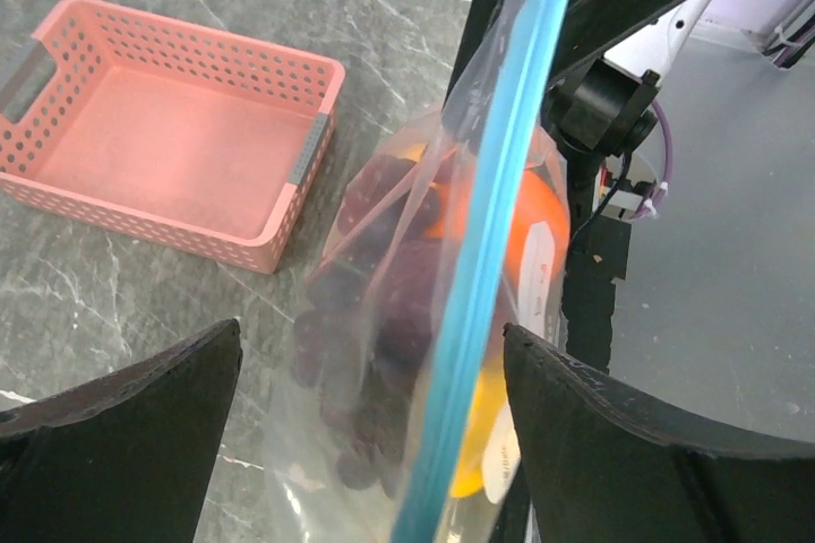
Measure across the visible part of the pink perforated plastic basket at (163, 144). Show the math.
Actual span ≈ 29.9 cm
Edges: (0, 81), (315, 171)
Apparent span = √((315 − 0)² + (171 − 81)²) = 328 px
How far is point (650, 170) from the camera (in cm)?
53.2
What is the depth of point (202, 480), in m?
0.121
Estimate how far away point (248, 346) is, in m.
0.439
